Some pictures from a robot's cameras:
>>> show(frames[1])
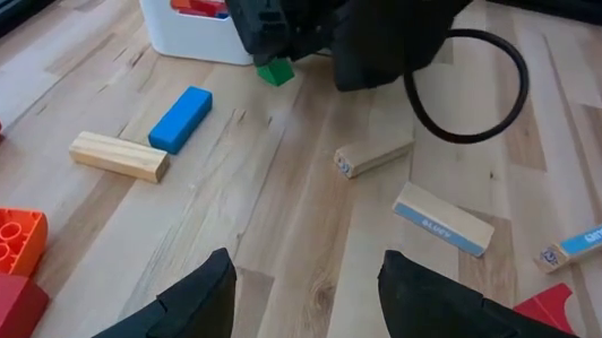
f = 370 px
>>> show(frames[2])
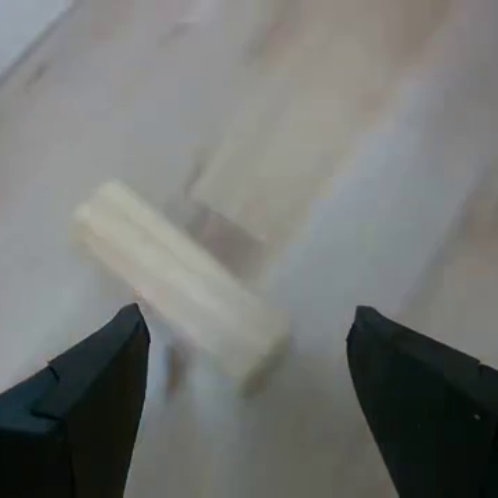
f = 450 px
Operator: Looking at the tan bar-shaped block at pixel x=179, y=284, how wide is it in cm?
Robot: I'd put it at 2.5 centimetres.
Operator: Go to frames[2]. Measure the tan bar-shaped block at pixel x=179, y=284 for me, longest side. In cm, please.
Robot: Around 8.0 centimetres, longest side.
